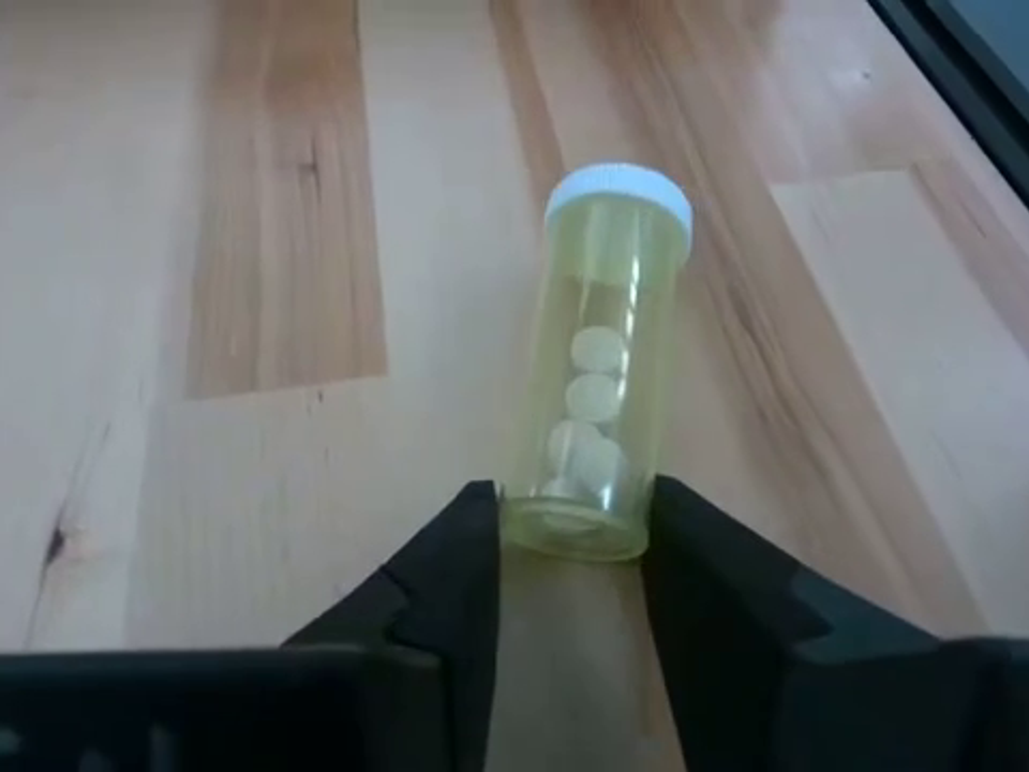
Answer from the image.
### Any idea how wide the yellow-green bottle located at (601, 367) is in centimeters? Round it. Just the number.
2

### Guess the length of the yellow-green bottle located at (601, 367). In centimeters, please. Round it. Just the number.
6

### i need the depth for the white cap located at (618, 181)
In centimeters, please. Round it. Just the number.
11

### Report the depth value at the yellow-green bottle located at (601, 367). In centimeters, please. Round it. Just the number.
11

